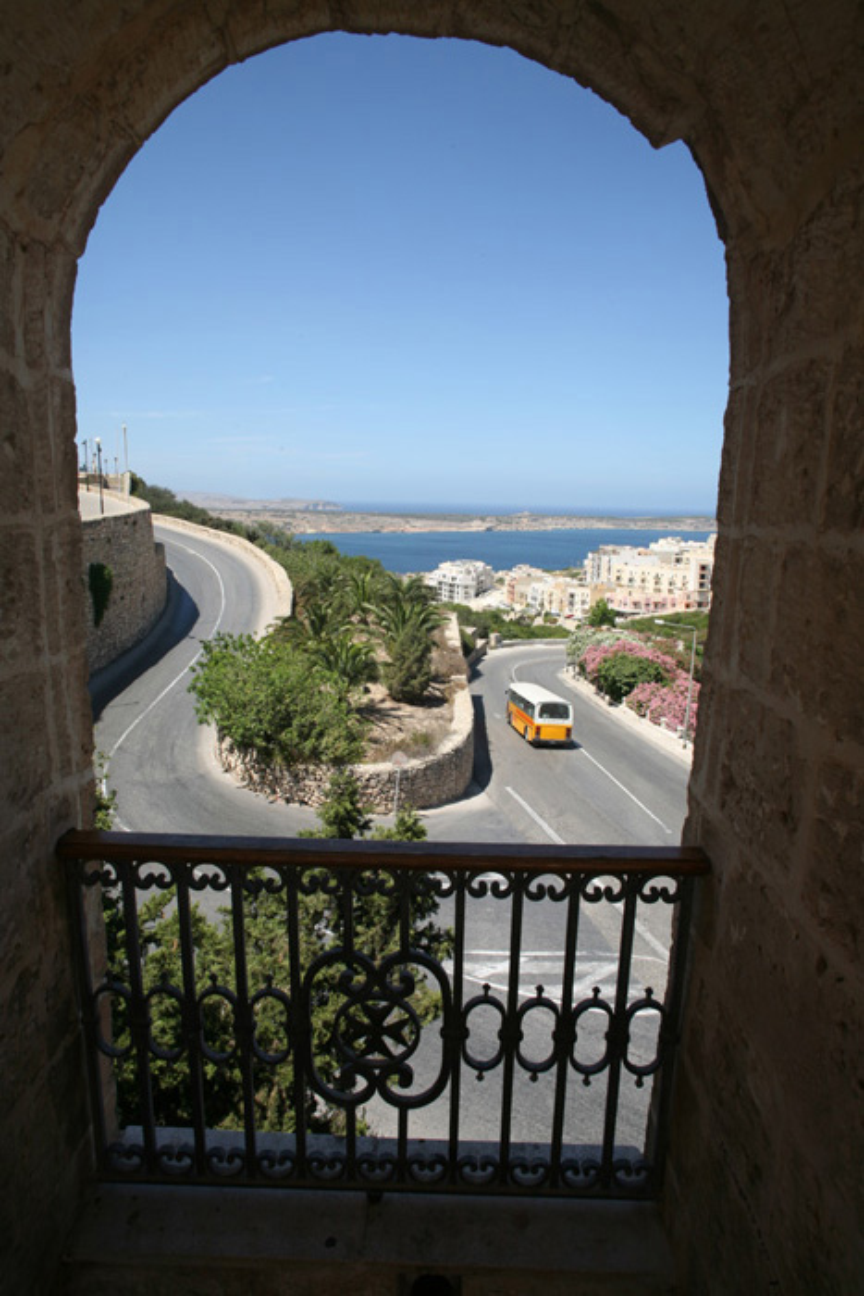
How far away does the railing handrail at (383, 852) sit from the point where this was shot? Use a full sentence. Relative to the camera, the railing handrail at (383, 852) sits at a depth of 2.25 m.
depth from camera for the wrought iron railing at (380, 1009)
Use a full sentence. From where the picture was taken, the wrought iron railing at (380, 1009) is about 2.28 m away.
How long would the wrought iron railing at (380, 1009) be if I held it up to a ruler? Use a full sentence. The estimated length of the wrought iron railing at (380, 1009) is 1.57 m.
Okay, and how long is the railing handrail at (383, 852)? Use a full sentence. At its longest, the railing handrail at (383, 852) measures roughly 1.63 m.
